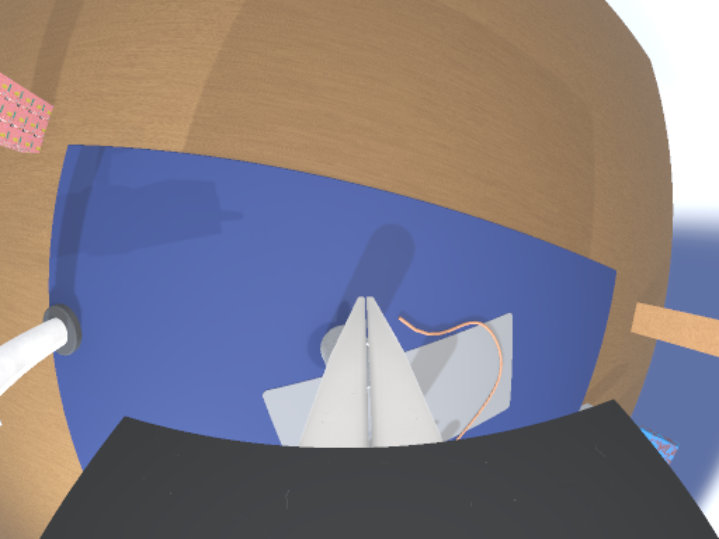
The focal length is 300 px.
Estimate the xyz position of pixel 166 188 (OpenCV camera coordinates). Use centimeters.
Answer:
(-29.4, -12.3, 37.1)

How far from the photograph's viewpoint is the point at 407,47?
1.11 meters

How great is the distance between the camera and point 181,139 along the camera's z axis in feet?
2.96

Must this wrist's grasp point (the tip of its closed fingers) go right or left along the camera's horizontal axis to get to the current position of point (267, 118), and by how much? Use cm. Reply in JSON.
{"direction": "left", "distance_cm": 35.4}

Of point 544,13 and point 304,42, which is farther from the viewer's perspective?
point 544,13

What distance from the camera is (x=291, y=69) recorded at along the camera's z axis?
0.98 metres

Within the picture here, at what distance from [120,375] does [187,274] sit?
23.5cm

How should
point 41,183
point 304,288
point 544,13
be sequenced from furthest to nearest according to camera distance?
point 544,13, point 41,183, point 304,288

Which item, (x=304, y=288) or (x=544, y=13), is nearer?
(x=304, y=288)

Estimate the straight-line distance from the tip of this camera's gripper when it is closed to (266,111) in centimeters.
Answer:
108.7

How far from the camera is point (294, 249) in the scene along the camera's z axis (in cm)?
44.0

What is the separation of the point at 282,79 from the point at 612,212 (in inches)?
97.13

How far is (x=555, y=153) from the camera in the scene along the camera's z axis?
1.44 meters

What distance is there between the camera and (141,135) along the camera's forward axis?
844mm

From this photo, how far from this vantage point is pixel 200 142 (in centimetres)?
92.5

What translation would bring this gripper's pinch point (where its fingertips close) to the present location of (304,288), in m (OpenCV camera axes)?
(-0.089, 0.011, 0.281)

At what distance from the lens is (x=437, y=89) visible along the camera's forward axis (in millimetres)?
1174

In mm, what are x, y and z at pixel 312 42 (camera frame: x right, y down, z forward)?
(-201, -968, 990)

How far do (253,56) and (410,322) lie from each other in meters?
1.17

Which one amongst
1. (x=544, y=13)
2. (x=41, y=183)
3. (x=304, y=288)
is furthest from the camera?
(x=544, y=13)

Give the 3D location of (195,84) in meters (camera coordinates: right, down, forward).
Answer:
(-0.647, -0.730, 0.882)

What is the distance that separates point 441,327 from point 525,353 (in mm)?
279

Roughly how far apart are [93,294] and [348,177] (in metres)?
0.94

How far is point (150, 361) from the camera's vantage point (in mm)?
386

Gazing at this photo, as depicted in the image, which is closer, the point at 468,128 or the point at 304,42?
the point at 304,42

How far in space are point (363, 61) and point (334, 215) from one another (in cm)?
102.5
